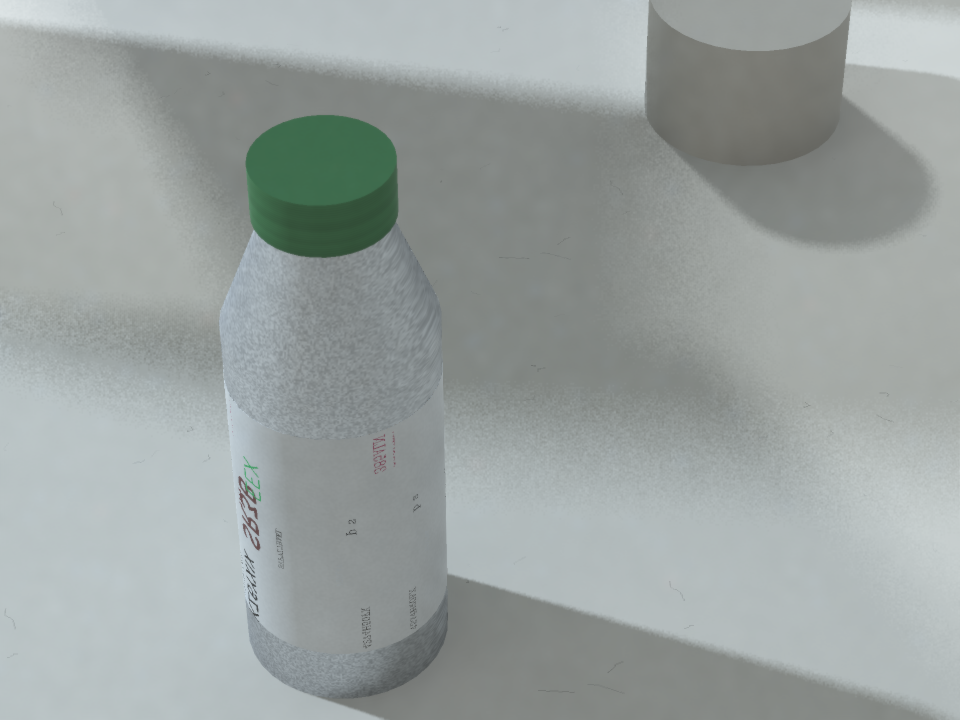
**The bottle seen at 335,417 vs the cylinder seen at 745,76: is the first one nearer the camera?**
Yes.

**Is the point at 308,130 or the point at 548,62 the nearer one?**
The point at 308,130.

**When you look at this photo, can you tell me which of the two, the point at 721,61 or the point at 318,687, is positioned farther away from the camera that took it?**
The point at 721,61.

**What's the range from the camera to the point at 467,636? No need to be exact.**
60 cm.

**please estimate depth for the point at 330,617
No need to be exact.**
57 cm.

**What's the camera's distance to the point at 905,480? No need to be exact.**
63 cm.

